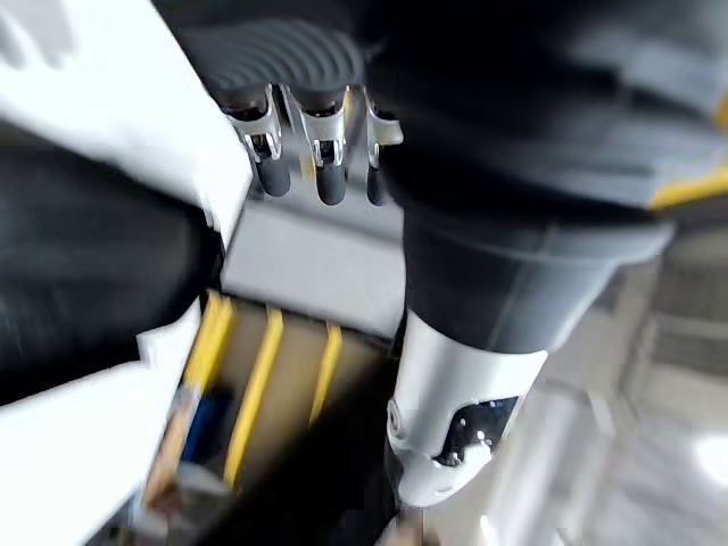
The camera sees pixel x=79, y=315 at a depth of 22cm.
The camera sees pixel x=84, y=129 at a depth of 19cm.
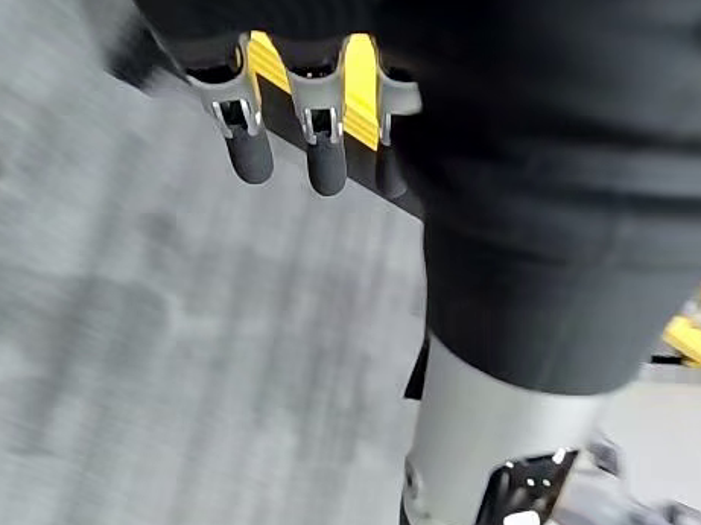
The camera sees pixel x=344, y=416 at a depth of 74cm.
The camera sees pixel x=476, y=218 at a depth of 6cm.
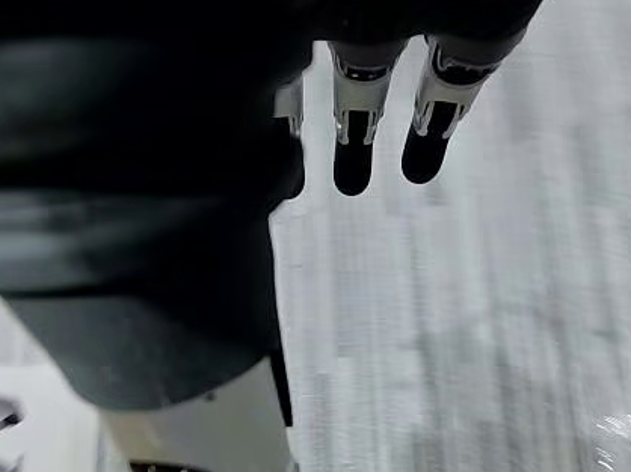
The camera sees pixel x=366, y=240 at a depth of 73cm.
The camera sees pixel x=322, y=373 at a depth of 72cm.
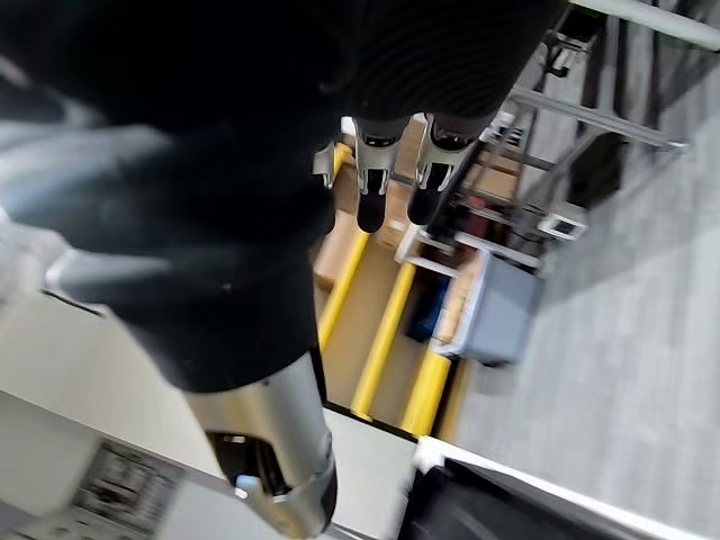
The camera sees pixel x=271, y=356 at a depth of 8cm.
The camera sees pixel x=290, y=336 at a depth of 8cm.
